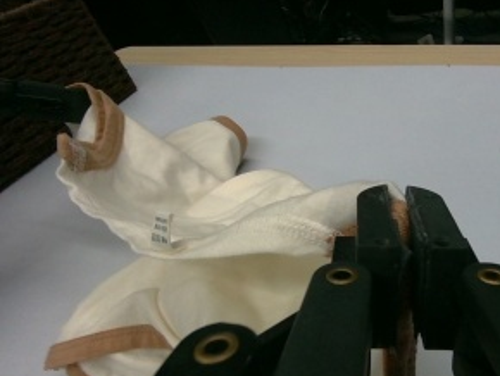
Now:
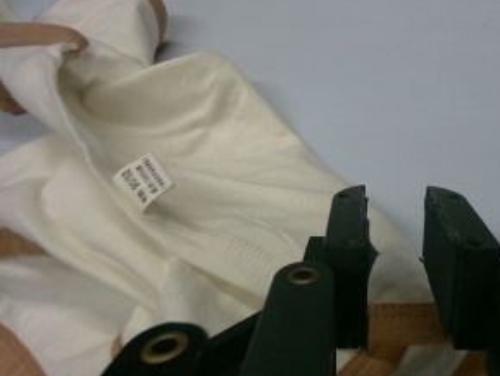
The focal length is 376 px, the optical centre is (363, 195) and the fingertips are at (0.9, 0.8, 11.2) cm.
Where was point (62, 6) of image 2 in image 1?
[173, 137]
